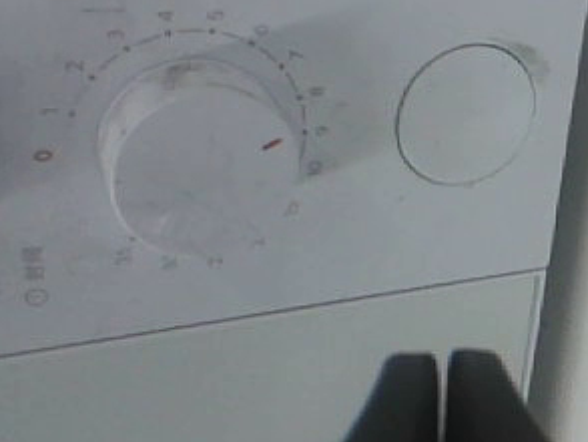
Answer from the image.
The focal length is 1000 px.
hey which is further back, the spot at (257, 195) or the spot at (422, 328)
The spot at (422, 328).

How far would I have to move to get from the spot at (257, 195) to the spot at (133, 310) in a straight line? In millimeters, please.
About 44mm.

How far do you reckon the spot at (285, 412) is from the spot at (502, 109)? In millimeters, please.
About 92mm.

